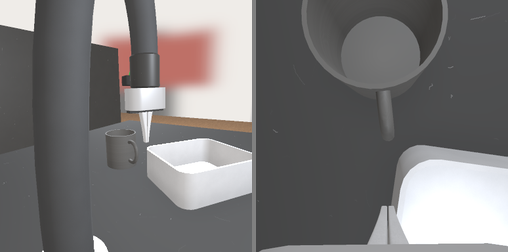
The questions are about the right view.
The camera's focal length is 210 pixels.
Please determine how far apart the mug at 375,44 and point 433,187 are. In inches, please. 6.2 inches
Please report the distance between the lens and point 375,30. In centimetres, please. 20.9 centimetres
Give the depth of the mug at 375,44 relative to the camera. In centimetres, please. 21.0 centimetres
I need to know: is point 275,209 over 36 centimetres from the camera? no
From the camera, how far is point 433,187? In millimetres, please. 216 millimetres
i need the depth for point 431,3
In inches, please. 5.4 inches
